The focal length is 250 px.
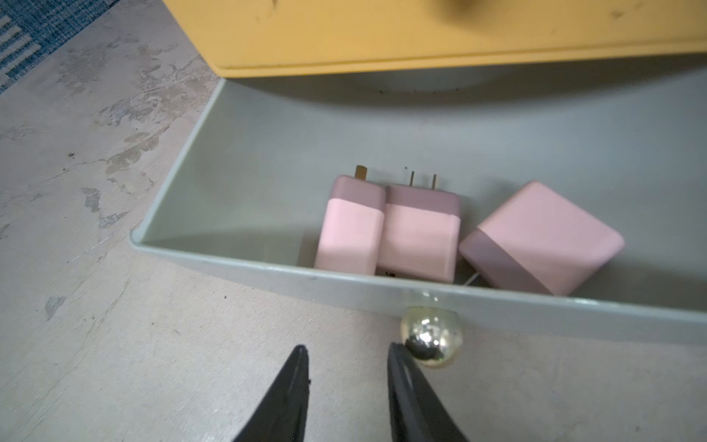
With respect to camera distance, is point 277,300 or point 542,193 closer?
point 542,193

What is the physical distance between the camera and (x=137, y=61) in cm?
34.9

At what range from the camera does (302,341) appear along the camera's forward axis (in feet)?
0.510

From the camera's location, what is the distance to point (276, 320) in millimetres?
164

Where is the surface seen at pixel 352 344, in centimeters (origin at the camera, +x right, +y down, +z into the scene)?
(0.2, 7.1, 15.1)

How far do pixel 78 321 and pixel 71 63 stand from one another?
0.410m

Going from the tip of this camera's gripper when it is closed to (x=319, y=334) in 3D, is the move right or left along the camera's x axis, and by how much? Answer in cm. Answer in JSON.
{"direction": "left", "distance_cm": 1.9}

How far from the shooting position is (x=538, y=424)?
0.401 ft

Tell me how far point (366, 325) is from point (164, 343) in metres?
0.139

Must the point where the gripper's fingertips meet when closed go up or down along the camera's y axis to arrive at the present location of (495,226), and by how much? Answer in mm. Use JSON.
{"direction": "up", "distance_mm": 47}

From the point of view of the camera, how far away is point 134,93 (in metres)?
0.314

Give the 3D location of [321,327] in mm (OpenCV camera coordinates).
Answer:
(-18, 64, 157)

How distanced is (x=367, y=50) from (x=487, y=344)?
0.152 metres

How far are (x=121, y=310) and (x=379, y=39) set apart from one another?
0.239 metres

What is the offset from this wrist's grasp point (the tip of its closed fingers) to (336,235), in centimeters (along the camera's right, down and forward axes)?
(-0.7, -4.2, 3.8)

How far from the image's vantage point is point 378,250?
13.4cm

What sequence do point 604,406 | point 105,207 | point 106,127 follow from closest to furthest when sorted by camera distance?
point 604,406, point 105,207, point 106,127

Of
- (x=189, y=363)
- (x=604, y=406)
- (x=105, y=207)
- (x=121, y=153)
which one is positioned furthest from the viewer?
(x=121, y=153)

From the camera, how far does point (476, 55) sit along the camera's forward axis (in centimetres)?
8.8

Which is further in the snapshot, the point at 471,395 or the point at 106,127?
the point at 106,127

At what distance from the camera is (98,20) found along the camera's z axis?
434 mm

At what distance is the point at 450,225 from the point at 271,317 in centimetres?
12.6

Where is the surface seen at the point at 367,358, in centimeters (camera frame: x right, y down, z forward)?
(1.1, 7.6, 14.6)

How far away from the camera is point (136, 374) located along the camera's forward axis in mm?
163

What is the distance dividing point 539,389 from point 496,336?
1.10 inches

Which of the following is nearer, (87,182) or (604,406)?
(604,406)

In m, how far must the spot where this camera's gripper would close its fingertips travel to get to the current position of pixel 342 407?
0.064
